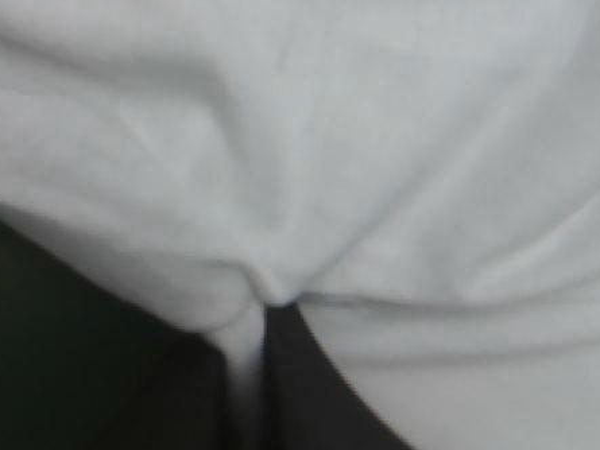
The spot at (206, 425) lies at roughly 79 mm from the camera.
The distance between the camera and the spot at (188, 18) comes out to 90 mm.
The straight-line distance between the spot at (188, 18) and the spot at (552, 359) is 93 mm.
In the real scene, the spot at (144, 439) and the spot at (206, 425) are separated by 7 mm, point to point.
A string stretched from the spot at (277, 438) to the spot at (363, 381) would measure 44 mm.
